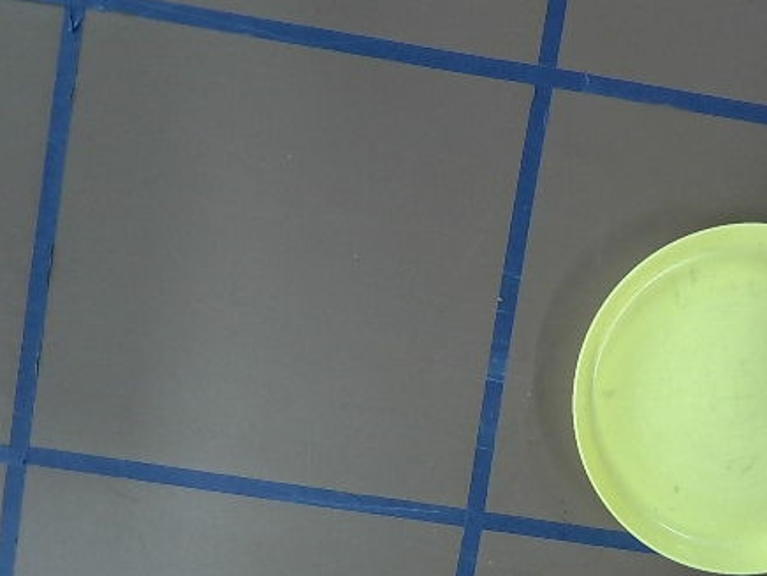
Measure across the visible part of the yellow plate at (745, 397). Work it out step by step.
Physical size ≈ 18.6 cm
Opposite edges: (746, 224), (746, 575)
Size in the image = 575 − 224 = 351 px
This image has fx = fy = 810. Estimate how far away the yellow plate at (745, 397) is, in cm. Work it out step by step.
Distance from the camera = focal length × physical size ÷ size in the image = 810 × 18.6 ÷ 351 = 42.9 cm
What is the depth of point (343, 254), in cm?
42.6
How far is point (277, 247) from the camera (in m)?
0.424
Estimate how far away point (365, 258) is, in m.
0.427
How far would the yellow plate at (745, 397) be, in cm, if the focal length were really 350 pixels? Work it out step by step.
Distance from the camera = focal length × physical size ÷ size in the image = 350 × 18.6 ÷ 351 = 18.5 cm
